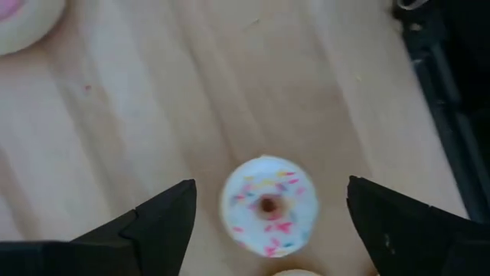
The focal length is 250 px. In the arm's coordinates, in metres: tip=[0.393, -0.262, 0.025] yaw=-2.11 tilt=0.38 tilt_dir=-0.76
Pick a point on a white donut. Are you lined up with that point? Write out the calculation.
White donut: pixel (269, 205)
Spot straight below the gripper: (263, 178)
Offset right in the image ≈ 0.002 m
Offset up in the image ≈ -0.014 m
Image right, in the arm's axes = (cos(yaw), sin(yaw)) = (cos(-2.11), sin(-2.11)) = (-0.513, -0.858)
Image up, in the arm's axes = (-sin(yaw), cos(yaw)) = (0.858, -0.513)
Move = offset right × image right + offset up × image up = 0.002 × (-0.513, -0.858) + (-0.014) × (0.858, -0.513) = (-0.013, 0.005) m
Goal = tip + move = (0.393, -0.262) + (-0.013, 0.005) = (0.380, -0.257) m
Length of the move = √((-0.013)² + 0.005²) = 0.014 m
Lined up (within 0.02 m)? 0.014 < 0.02, so yes
